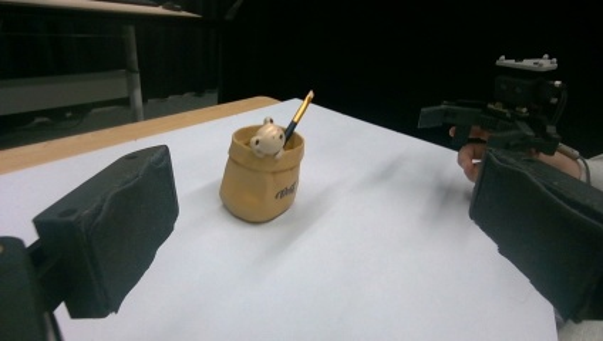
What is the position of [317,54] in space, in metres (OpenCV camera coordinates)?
(0.058, -0.416, 1.104)

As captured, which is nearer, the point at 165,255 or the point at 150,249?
the point at 150,249

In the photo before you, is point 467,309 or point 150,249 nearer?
point 150,249

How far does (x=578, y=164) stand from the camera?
1.218 feet

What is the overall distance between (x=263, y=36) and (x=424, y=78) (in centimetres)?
72.2

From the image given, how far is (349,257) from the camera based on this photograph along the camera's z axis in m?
0.29

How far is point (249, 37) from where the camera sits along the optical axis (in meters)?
1.35

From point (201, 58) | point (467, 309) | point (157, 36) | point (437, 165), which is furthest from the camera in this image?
point (201, 58)

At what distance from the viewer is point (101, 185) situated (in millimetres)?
67

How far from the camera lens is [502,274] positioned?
11.87 inches

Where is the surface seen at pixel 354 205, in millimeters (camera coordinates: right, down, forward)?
(64, 42, 375)

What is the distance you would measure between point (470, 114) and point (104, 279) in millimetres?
411

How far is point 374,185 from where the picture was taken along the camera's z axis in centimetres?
42.5

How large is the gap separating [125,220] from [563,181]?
0.329 feet

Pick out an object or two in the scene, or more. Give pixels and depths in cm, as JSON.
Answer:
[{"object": "pot", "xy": [259, 179], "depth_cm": 29.1}]

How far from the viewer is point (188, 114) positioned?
0.59m

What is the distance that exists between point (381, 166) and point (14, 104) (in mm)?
1740

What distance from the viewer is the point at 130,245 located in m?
0.07
